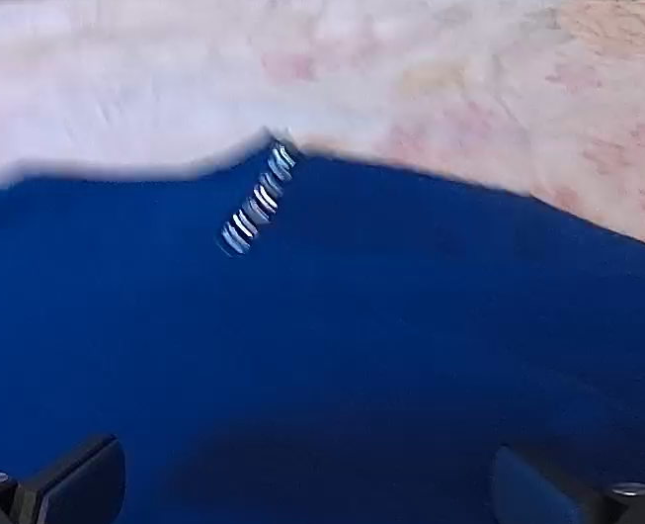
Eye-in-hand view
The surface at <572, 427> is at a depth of 17cm.
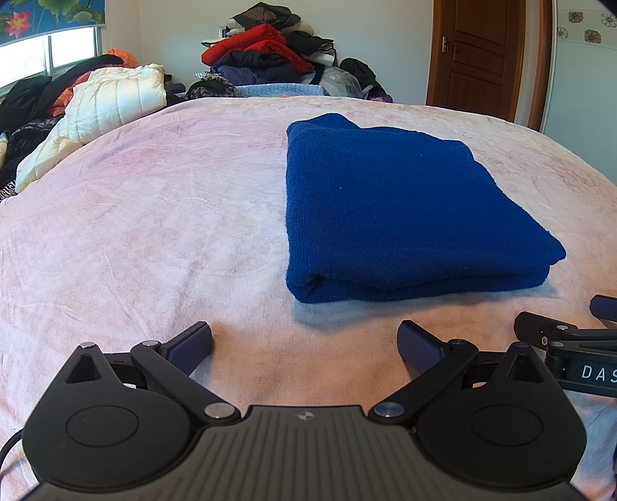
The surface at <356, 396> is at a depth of 11cm.
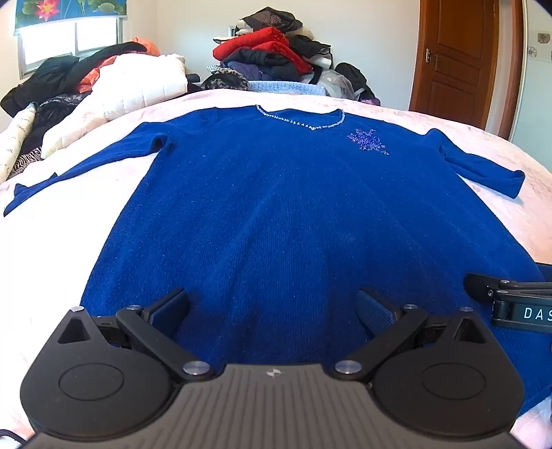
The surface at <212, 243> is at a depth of 18cm.
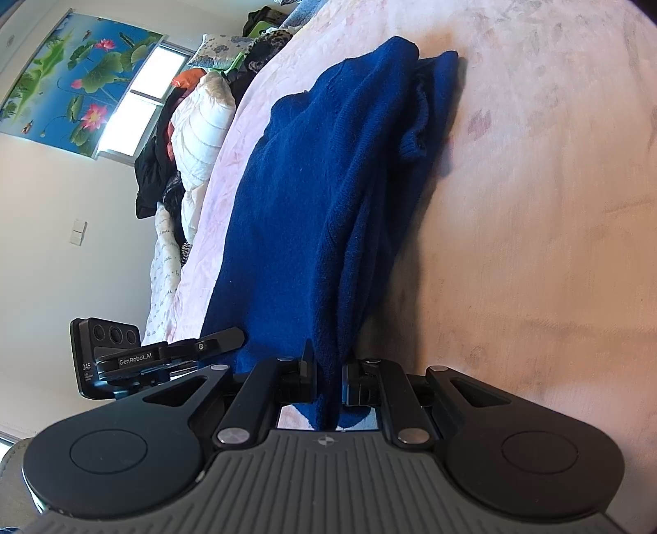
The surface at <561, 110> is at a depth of 9cm.
